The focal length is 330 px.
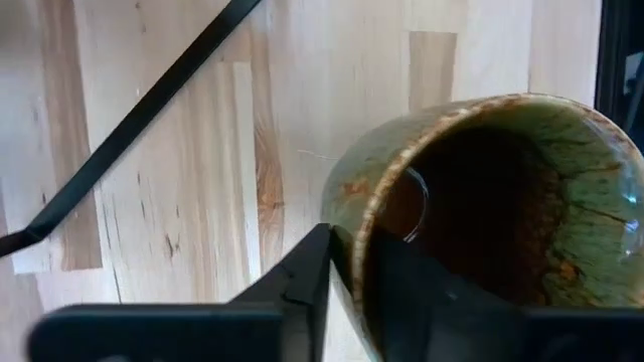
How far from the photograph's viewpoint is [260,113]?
188mm

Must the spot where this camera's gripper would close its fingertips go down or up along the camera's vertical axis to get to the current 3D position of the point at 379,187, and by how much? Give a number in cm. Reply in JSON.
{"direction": "up", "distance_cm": 1.8}

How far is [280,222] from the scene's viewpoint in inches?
7.77

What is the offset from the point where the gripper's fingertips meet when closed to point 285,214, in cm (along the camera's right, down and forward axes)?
(-3.4, 0.0, 8.8)

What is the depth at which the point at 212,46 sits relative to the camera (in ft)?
0.589

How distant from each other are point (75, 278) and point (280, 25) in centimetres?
18.4

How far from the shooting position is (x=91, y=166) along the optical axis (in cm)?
17.6

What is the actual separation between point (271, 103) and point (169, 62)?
58mm

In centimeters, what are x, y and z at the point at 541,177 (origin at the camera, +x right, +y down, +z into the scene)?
(9.1, -0.3, 13.5)

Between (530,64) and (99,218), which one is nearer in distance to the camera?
(99,218)

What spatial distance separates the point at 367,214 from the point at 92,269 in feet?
0.585

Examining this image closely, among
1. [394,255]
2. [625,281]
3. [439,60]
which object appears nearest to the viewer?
[394,255]

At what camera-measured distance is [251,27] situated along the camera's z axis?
18.2 cm

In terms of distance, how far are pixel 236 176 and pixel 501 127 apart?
0.137 m

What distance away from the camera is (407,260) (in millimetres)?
77

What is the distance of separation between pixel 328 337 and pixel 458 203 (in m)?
0.119

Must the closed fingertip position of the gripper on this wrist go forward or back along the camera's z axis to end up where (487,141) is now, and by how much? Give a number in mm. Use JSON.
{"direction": "forward", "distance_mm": 41}

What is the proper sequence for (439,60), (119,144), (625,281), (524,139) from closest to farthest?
(625,281) < (524,139) < (119,144) < (439,60)

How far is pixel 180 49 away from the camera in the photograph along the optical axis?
0.177 metres

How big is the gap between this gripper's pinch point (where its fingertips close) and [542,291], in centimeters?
8.3

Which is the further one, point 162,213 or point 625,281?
point 162,213

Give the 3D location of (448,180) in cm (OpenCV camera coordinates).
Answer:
(6.9, -0.2, 18.2)

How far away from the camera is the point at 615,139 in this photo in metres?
0.104

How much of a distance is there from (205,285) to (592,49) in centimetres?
29.8

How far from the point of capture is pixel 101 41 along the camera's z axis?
170mm

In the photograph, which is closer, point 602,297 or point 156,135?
point 602,297

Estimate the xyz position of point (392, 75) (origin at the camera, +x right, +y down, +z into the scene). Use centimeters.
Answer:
(4.2, -6.6, 19.8)
